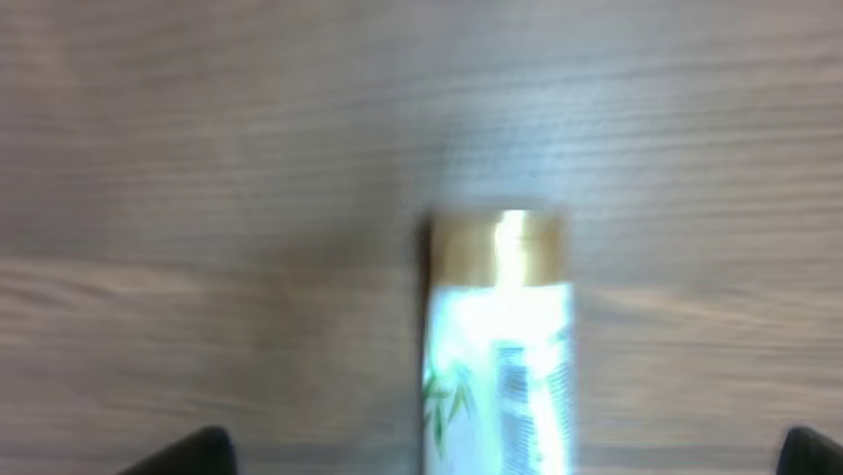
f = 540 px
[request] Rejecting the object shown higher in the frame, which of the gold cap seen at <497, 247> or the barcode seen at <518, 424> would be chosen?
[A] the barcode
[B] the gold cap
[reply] A
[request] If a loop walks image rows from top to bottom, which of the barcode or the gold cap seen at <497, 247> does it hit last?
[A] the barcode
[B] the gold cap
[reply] A
